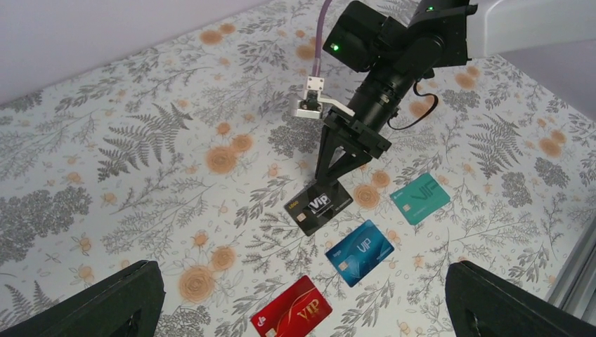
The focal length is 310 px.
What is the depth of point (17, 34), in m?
0.395
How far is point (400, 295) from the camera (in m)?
0.390
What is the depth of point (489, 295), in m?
0.072
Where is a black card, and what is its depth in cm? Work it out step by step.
Position in the image: (319, 201)
Edges: (306, 187), (330, 218)
Size in the image = sqrt((330 - 306)^2 + (218 - 187)^2) = 39 px
Physical size: about 5.6 cm
Depth = focal length * physical size / size in the image = 310 * 5.6 / 39 = 44.5 cm
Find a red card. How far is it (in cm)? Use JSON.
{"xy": [290, 316], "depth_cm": 36.0}
